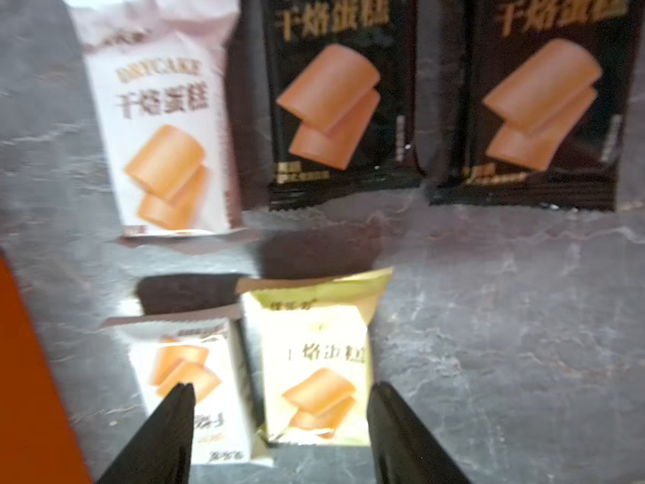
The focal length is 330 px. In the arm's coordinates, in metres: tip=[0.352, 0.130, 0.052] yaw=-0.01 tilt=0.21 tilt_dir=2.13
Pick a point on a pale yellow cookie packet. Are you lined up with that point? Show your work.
Pale yellow cookie packet: at (314, 361)
Where the gripper would land: (288, 339)
Offset right in the picture ≈ 0.010 m
Offset up in the picture ≈ -0.008 m
Picture right, in the arm's axes = (cos(yaw), sin(yaw)) = (cos(-0.01), sin(-0.01)) = (1.000, -0.010)
Picture up, in the arm's axes = (-sin(yaw), cos(yaw)) = (0.010, 1.000)
Move = offset right × picture right + offset up × picture up = 0.010 × (1.000, -0.010) + (-0.008) × (0.010, 1.000) = (0.010, -0.008) m
Goal = tip + move = (0.352, 0.130) + (0.010, -0.008) = (0.362, 0.122) m
Length of the move = √(0.010² + (-0.008)²) = 0.013 m
Lined up (within 0.02 m)? 0.013 < 0.02, so yes
